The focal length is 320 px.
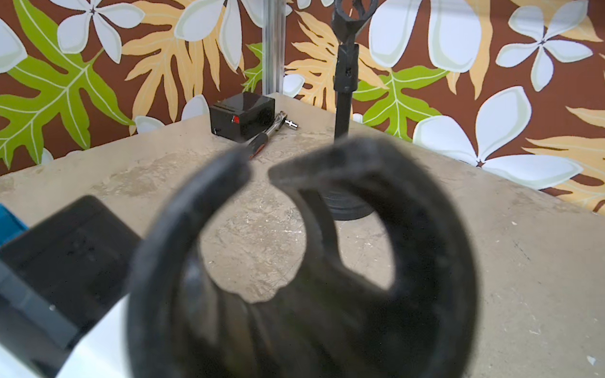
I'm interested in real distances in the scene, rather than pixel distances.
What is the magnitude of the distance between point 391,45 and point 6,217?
0.619 metres

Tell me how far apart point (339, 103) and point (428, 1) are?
0.929ft

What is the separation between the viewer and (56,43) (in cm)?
46.3

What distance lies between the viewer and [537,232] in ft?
1.329

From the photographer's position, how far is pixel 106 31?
1.667 feet

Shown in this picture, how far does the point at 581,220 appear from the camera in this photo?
43.1 cm

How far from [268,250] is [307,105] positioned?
43.9cm

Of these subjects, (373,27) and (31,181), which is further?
(373,27)

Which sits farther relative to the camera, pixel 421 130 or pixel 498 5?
pixel 421 130

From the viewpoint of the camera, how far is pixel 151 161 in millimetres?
483

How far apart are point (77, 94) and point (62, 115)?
0.041 m

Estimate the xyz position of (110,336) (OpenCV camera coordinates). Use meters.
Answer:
(-0.040, 0.029, 0.061)

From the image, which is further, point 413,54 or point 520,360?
point 413,54

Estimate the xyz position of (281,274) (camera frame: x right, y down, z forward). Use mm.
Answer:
(-22, 80, 317)

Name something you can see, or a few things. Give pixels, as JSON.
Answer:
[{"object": "microphone clip", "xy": [302, 325]}]

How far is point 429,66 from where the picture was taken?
569 mm

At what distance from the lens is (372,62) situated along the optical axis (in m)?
0.635

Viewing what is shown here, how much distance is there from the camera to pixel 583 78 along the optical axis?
45.2 cm
